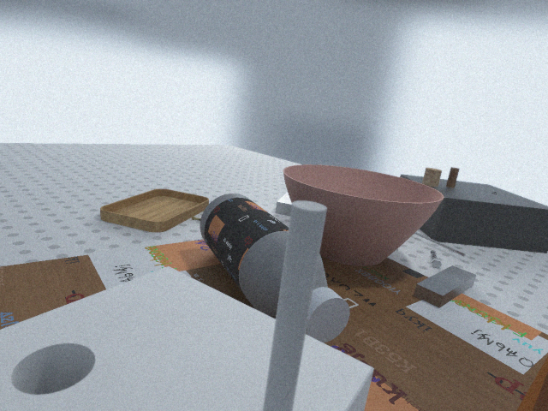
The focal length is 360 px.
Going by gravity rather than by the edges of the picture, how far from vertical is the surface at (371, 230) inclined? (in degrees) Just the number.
28

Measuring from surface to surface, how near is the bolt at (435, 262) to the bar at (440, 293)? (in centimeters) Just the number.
1.5

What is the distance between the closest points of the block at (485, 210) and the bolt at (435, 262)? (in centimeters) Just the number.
6.0

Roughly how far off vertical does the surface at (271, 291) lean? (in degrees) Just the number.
6

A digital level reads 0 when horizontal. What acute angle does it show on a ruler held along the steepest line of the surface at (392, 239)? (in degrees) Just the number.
60

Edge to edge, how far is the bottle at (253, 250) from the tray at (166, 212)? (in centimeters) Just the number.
6.6

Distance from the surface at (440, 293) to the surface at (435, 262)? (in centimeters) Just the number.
8.9

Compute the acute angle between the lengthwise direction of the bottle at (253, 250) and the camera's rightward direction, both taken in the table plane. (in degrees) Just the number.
63

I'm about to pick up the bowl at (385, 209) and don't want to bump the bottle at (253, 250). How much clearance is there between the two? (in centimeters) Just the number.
3.5

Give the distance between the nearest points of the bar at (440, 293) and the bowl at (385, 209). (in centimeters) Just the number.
4.0

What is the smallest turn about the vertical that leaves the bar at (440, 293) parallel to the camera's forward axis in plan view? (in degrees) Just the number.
46

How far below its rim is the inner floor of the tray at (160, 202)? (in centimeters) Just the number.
1.1

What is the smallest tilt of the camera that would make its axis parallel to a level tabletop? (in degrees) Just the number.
16

